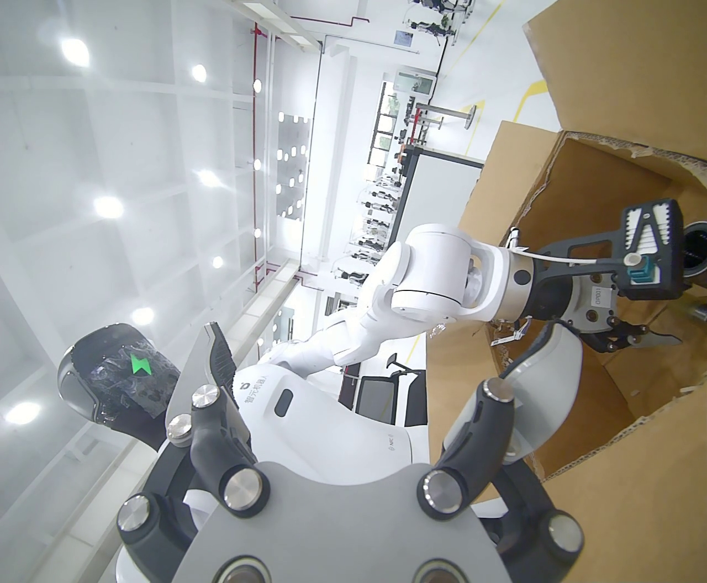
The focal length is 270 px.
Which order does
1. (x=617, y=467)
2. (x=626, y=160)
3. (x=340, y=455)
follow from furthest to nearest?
(x=340, y=455) > (x=626, y=160) > (x=617, y=467)

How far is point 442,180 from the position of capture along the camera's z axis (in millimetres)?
799

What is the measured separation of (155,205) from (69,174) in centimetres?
102.6

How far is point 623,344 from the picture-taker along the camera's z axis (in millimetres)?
240

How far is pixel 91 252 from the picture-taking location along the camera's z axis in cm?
311.8

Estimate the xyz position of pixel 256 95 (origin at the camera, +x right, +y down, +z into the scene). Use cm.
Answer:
(-161.6, -355.2, 453.3)

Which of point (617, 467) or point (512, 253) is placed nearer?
point (617, 467)

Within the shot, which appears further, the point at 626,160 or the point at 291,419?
the point at 291,419

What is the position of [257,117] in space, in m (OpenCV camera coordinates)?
(-1.649, -3.247, 4.721)

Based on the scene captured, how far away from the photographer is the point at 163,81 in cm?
320.4

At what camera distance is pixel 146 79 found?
3.019 meters

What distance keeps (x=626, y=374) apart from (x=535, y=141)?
30.4cm

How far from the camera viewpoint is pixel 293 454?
17.21 inches

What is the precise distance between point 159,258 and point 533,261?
4763mm

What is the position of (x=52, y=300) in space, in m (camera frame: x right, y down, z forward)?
(-3.294, 0.030, 2.831)

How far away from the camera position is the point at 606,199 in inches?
11.76

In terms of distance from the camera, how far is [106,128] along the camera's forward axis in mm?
2856

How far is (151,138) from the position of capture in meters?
3.332

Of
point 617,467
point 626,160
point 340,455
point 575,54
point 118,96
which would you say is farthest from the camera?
point 118,96

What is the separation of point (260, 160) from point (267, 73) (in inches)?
58.17

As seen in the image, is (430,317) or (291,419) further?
(291,419)

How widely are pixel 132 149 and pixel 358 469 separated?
440.5 cm

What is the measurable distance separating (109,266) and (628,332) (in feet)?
14.952
